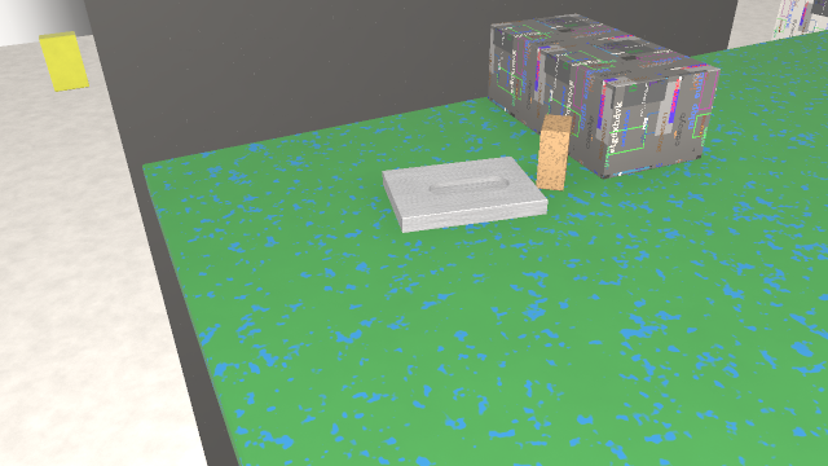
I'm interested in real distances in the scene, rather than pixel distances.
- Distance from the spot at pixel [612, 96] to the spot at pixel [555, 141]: 63 millimetres
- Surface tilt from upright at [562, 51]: 89°
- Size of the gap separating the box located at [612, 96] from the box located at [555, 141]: 22 millimetres
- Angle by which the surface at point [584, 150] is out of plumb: 0°
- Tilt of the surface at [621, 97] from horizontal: 89°
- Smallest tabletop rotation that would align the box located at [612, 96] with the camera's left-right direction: 68°
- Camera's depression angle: 31°
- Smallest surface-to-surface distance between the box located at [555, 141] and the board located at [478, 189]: 8 millimetres
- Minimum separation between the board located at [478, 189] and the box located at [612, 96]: 66 millimetres
